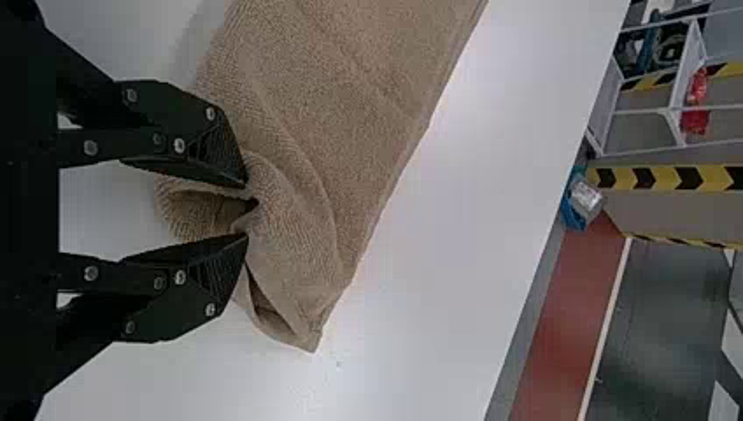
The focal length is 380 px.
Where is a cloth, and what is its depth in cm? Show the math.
Pixel: (326, 71)
Endpoints: (197, 82), (396, 177)
Apparent size = sqrt((396 - 197)**2 + (177 - 82)**2) = 221 px
Real size ~ 15.5 cm
Distance = focal length * real size / apparent size = 380 * 15.5 / 221 = 26.7 cm
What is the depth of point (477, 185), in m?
0.378
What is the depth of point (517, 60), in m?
0.409
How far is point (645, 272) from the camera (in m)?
3.039
